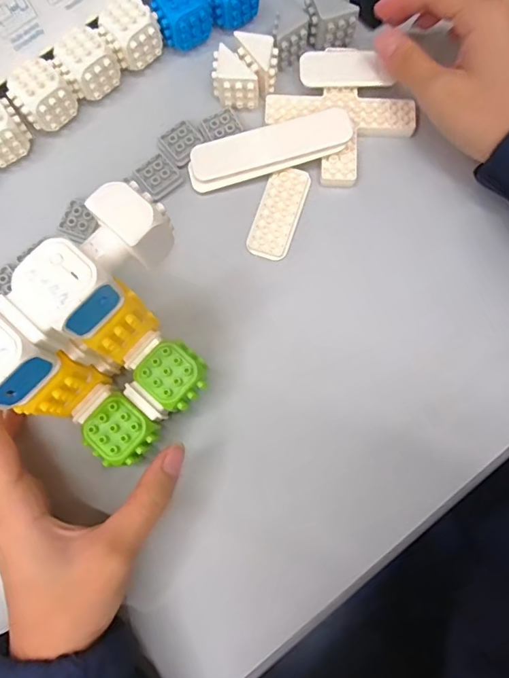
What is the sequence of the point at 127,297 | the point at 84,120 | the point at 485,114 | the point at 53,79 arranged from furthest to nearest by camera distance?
1. the point at 84,120
2. the point at 53,79
3. the point at 485,114
4. the point at 127,297

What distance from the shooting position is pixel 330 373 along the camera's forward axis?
0.311 m

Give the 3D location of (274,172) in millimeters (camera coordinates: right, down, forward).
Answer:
(14, -114, 324)

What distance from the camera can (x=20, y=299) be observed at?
0.187m

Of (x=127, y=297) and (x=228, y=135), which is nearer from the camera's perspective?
(x=127, y=297)

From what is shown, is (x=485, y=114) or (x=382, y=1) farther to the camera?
(x=382, y=1)

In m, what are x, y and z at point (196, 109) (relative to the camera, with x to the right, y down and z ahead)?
(-0.042, -0.168, 0.346)

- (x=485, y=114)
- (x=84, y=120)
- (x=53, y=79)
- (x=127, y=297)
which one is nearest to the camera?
(x=127, y=297)

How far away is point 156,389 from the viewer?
0.842 feet

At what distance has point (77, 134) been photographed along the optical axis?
338mm

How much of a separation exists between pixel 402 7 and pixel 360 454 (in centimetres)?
28.3

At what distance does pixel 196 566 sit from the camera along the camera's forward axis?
0.277m

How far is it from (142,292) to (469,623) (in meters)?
0.262

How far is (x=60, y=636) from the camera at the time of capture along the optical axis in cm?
22.1

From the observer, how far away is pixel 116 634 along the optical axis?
24.2cm

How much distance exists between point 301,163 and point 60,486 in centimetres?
26.0

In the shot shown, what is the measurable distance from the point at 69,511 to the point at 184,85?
11.90 inches

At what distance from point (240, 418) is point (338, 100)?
228mm

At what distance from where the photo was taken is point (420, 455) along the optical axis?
0.965ft

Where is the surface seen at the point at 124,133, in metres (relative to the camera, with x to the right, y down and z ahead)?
(-0.094, -0.149, 0.342)

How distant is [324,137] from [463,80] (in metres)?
0.086

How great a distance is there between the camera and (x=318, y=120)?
316 millimetres

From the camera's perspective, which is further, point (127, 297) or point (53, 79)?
point (53, 79)
